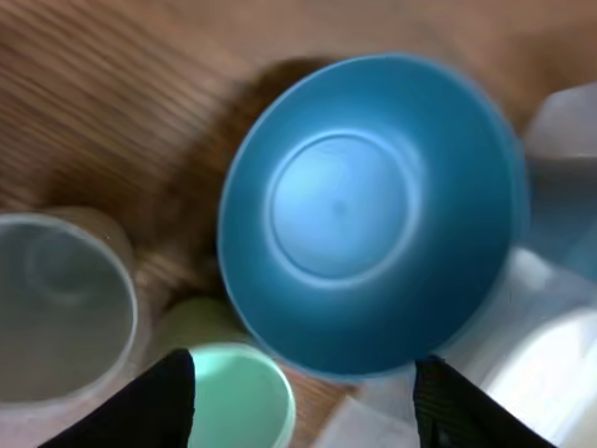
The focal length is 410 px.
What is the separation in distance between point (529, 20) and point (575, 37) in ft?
0.14

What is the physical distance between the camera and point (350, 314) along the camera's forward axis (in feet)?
0.81

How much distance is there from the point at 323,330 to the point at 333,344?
0.01 metres

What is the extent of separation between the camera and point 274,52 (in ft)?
0.76

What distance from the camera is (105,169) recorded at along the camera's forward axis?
221mm

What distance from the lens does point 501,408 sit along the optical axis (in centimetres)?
6.6

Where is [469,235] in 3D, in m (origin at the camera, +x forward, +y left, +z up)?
(0.242, -0.104, -0.007)

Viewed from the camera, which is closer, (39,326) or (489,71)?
(39,326)

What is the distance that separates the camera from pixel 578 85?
29.1 centimetres

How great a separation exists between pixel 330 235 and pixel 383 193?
45 mm

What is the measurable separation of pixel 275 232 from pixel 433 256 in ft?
0.33

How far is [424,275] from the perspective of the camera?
251mm

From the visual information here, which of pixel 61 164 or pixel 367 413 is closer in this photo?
pixel 61 164

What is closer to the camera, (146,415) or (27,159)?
(146,415)

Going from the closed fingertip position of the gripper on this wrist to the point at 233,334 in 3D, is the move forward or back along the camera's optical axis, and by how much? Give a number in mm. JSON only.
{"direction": "forward", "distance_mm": 92}

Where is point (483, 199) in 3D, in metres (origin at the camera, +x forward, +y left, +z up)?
(0.237, -0.110, 0.014)

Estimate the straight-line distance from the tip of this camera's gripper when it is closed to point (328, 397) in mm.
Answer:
217

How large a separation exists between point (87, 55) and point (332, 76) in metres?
0.13

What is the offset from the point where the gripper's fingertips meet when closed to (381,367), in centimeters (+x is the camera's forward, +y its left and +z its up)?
(11.1, -4.1, -4.0)

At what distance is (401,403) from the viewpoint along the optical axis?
308mm

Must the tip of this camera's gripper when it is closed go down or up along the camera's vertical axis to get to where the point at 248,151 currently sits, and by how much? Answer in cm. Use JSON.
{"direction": "up", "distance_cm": 6.9}

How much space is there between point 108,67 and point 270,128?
3.51 inches

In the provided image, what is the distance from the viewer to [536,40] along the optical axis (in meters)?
0.27

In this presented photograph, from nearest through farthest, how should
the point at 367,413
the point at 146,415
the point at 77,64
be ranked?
the point at 146,415 < the point at 77,64 < the point at 367,413

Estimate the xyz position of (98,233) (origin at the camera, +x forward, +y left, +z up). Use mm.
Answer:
(173, 85, -4)

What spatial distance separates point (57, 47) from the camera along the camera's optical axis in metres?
0.20

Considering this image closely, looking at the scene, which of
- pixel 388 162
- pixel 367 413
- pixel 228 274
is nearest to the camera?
pixel 228 274
